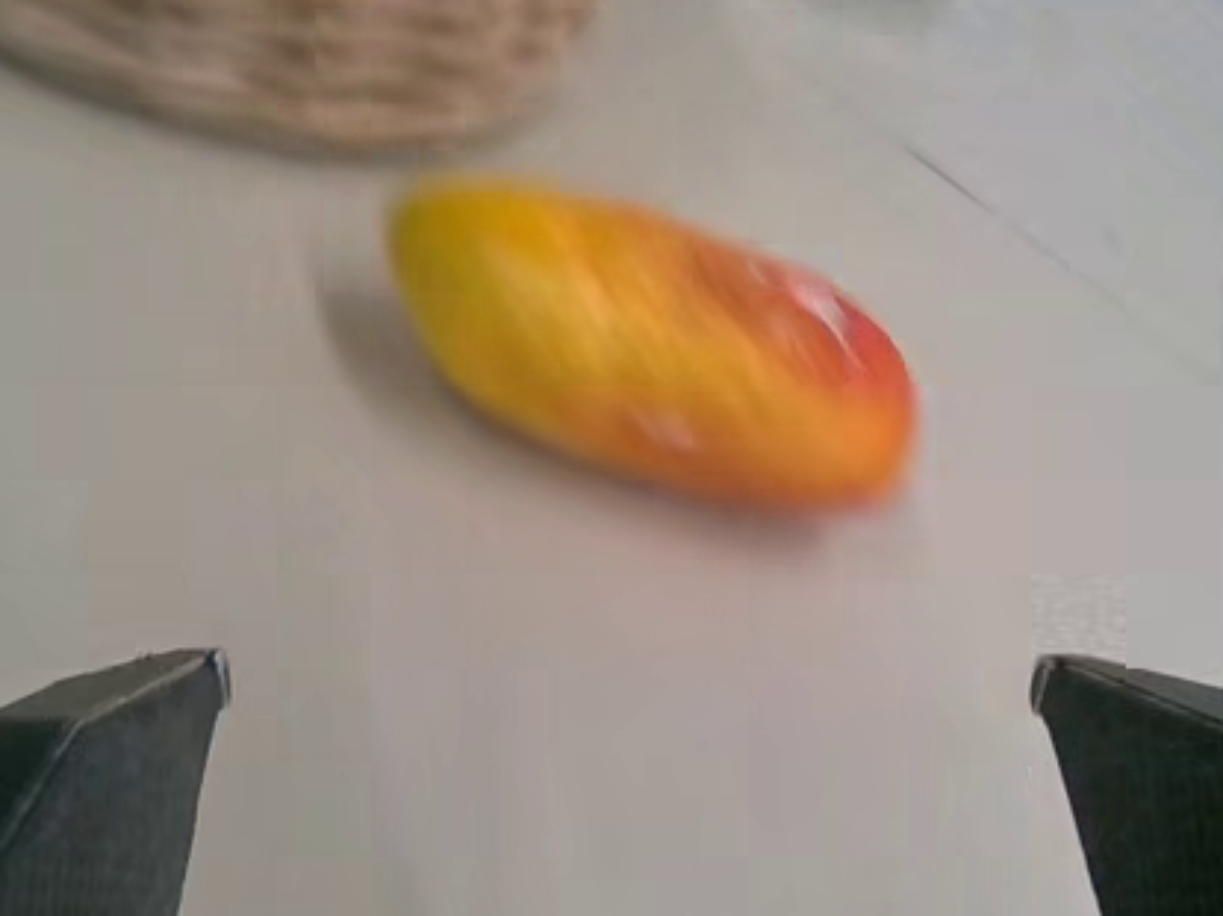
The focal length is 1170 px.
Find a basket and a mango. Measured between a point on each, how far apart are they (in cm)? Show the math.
Basket: at (328, 30), depth ≈ 24.8 cm
Mango: at (661, 354), depth ≈ 21.9 cm
Offset across the image ≈ 10.3 cm
Depth offset = 24.8 − 21.9 = 2.9 cm
Distance = √(offset across the image² + depth offset²) = √(10.3² + 2.9²) = 10.7 cm
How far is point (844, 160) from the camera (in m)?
0.39
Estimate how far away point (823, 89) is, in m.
0.42
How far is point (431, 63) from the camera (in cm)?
26.7
